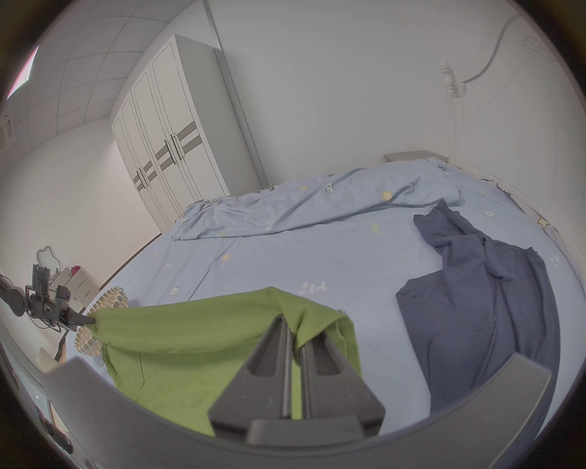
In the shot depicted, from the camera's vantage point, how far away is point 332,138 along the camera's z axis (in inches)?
46.24

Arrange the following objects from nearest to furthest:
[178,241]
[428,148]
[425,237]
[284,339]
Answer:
[284,339], [425,237], [178,241], [428,148]

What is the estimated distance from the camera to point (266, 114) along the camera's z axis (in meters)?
1.19

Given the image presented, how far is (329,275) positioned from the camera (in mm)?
300

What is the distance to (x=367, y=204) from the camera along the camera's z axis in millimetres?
444

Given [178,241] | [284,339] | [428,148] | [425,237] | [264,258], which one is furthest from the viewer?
[428,148]

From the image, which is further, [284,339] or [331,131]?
[331,131]

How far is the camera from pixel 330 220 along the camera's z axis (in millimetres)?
466

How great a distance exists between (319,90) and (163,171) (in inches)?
63.00

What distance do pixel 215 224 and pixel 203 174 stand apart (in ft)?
2.48

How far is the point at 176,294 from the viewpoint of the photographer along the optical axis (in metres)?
0.37

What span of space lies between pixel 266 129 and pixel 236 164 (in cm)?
42.8

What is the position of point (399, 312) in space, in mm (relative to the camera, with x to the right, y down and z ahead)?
(160, 115, 193)

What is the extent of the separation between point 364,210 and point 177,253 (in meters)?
0.77

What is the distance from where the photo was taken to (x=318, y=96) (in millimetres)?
1001

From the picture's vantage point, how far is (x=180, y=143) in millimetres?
1015

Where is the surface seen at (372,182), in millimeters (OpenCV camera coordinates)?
(261, -173, 472)

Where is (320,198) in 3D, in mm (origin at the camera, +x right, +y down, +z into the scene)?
(90, -117, 504)

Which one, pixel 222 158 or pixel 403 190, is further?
pixel 222 158

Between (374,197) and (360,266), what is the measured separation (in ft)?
0.85

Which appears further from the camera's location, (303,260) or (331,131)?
(331,131)

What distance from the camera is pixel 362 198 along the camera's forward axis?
1.497 ft

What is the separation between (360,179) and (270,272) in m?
0.43
